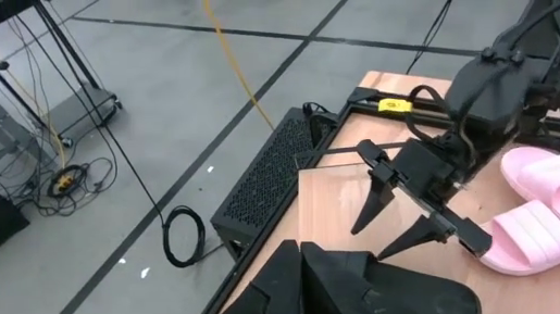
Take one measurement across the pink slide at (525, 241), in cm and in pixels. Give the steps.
True size ≈ 9.7 cm
Edge pixels: (512, 210), (539, 272)
Size in the image = √((539 - 512)² + (272 - 210)²) = 68 px
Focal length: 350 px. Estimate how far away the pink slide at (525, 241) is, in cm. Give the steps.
Depth = focal length × true size / size in the image = 350 × 9.7 / 68 = 49.9 cm
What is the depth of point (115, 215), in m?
2.053
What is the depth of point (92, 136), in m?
2.639
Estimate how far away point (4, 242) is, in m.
2.121
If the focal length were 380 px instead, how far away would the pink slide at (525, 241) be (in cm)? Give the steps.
Depth = focal length × true size / size in the image = 380 × 9.7 / 68 = 54.2 cm
